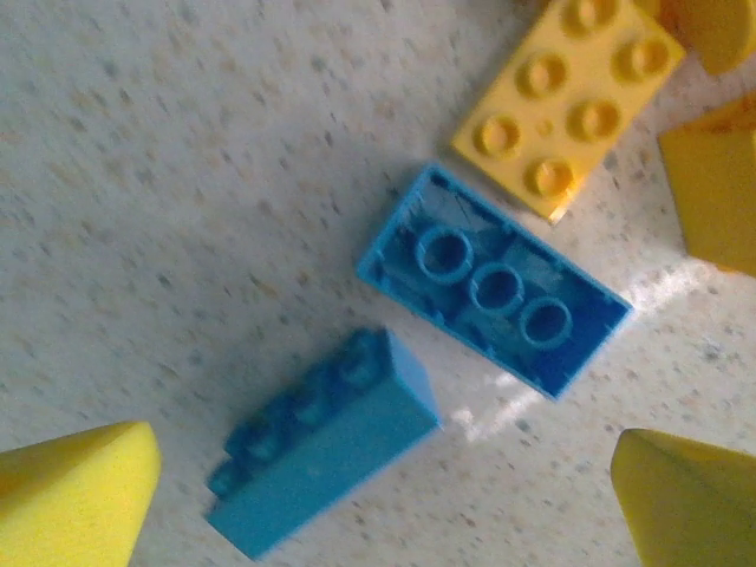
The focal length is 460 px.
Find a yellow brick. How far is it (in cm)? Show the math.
Location: (594, 59)
Edge pixels: (515, 54), (619, 134)
Size in the image = √((619 - 515)² + (134 - 54)²) = 131 px
Actual size ≈ 3.0 cm
Depth = focal length × actual size / size in the image = 460 × 3.0 / 131 = 10.5 cm
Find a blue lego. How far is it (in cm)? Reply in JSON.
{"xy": [360, 408], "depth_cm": 10.9}
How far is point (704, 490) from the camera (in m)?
0.068
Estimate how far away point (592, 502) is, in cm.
16.0
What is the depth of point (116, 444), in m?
0.081
